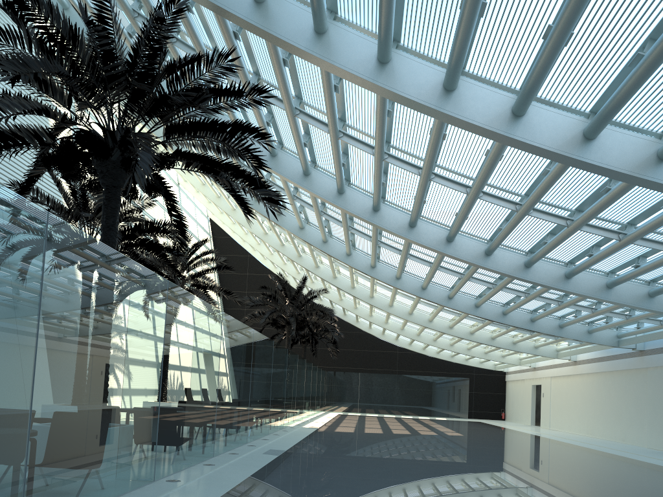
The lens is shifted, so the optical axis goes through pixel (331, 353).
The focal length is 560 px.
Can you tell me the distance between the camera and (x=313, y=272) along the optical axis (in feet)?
85.0

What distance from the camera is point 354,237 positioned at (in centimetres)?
1864

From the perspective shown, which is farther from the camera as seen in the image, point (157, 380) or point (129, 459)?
point (157, 380)

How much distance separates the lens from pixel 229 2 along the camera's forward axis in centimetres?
771

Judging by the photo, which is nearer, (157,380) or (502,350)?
(157,380)

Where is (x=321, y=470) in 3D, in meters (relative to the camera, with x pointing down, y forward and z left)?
(1.97, 9.48, 0.17)

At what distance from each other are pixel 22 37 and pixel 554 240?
932 cm

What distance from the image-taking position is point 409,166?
10.6 meters

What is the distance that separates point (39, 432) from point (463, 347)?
1116 inches

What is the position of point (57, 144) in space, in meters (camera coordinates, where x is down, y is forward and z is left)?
(-3.12, 8.42, 4.08)

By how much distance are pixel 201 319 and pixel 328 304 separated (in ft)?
95.9

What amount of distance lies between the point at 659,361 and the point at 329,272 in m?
13.8

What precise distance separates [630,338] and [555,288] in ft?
21.5

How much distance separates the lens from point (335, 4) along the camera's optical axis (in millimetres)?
7486

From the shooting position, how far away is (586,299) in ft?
52.7

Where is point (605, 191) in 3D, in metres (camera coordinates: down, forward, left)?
(-2.54, 8.83, -4.29)

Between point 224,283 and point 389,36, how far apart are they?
33238 mm

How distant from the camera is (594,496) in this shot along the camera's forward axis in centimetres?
822

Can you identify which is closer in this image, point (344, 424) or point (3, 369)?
point (3, 369)

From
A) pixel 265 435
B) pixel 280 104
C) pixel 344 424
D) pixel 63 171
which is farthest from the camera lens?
pixel 344 424

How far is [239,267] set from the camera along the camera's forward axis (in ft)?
128

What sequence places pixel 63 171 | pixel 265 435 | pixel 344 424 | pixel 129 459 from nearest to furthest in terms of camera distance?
pixel 129 459
pixel 63 171
pixel 265 435
pixel 344 424

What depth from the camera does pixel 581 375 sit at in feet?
79.9
